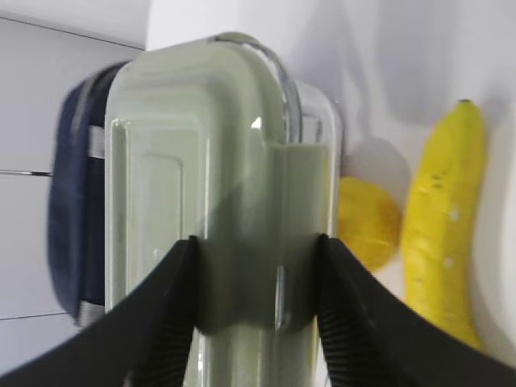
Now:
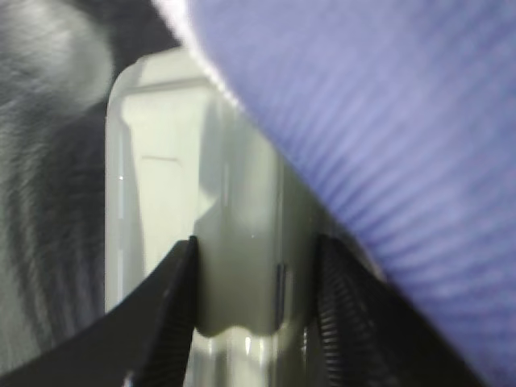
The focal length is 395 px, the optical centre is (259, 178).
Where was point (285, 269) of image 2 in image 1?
moved
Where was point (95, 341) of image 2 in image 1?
on the gripper
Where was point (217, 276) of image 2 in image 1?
moved
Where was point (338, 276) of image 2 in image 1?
on the gripper
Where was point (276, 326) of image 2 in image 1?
moved
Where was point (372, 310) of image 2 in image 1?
on the gripper
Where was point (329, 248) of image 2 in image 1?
on the gripper
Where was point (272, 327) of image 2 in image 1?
moved
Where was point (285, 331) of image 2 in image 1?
moved
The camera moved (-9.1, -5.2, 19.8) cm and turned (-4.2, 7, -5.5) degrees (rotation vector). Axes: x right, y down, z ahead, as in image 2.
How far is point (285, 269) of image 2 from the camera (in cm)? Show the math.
Match in image 1: it moved, so can't triangulate
Depth ≈ 9.8 cm
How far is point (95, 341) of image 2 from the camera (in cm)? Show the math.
Match in image 1: it moves with the camera, so can't triangulate
Depth ≈ 6.8 cm
